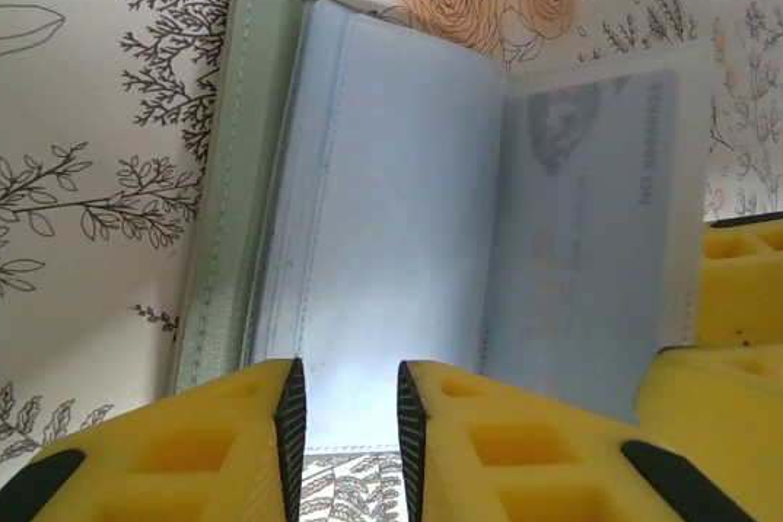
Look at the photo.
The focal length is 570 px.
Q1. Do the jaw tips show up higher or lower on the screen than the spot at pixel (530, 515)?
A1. higher

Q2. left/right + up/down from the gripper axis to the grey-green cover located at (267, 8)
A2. left: 0.02 m / up: 0.05 m

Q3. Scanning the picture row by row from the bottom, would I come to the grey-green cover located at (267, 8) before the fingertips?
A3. no

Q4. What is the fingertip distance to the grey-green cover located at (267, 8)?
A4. 0.08 m

